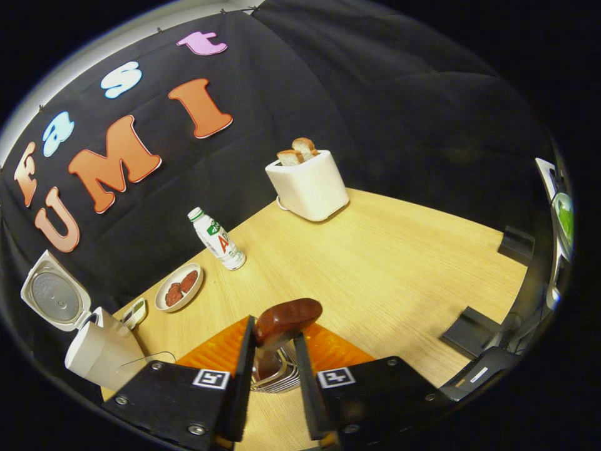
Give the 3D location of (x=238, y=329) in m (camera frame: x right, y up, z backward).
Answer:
(-0.039, -0.077, -0.111)

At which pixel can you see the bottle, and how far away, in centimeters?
(218, 239), 42.5 centimeters

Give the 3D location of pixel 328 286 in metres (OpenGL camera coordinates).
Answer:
(0.048, -0.113, -0.315)

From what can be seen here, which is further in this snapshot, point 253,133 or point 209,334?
point 253,133

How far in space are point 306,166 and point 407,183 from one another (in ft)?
2.013

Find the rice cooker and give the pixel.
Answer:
(104, 354)

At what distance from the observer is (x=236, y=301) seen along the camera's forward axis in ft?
1.209

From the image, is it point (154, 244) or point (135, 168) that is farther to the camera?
point (154, 244)

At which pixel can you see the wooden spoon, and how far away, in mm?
(283, 318), 98 mm

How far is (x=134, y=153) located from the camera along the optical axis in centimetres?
51.3

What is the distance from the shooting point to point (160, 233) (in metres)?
0.665

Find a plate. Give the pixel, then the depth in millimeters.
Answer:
[179, 289], 492 millimeters

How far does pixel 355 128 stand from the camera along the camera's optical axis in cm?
79.1

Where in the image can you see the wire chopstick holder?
(276, 374)

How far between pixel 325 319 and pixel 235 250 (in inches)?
11.53

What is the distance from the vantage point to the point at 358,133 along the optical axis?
805 millimetres

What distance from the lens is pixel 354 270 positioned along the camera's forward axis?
32.1 centimetres

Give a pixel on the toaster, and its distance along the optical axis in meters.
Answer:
[307,185], 0.415 meters

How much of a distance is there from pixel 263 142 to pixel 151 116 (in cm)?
48.2

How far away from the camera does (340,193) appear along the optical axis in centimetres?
44.9

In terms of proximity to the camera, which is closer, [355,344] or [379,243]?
[355,344]

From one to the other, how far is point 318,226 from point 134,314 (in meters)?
0.719

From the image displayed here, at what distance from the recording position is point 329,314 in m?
0.266
